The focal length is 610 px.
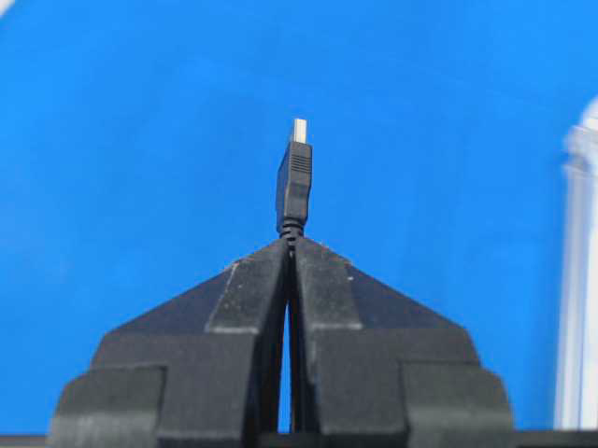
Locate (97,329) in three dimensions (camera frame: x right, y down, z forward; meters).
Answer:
(-0.078, 0.038, 0.239)

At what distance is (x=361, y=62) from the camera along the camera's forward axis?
0.334 metres

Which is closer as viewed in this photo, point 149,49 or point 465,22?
point 149,49

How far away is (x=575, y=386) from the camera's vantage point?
24.5cm

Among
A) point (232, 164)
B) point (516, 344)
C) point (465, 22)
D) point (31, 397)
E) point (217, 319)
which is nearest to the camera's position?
point (217, 319)

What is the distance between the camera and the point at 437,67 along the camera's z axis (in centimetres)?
33.8

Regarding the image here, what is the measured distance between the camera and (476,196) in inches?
11.50

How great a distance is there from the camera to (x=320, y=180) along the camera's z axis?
11.35 inches

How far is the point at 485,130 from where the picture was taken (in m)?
0.315

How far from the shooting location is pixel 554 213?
0.954 feet

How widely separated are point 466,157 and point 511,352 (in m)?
0.103

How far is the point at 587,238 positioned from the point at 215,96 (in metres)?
0.193

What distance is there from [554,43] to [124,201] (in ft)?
0.866

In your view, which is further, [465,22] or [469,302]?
[465,22]

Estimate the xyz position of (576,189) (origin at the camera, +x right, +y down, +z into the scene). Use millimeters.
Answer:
(138, -21, 298)

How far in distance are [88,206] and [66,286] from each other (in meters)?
0.039

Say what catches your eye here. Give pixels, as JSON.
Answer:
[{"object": "wire", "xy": [294, 182]}]

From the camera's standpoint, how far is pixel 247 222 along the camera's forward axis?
27.2 centimetres
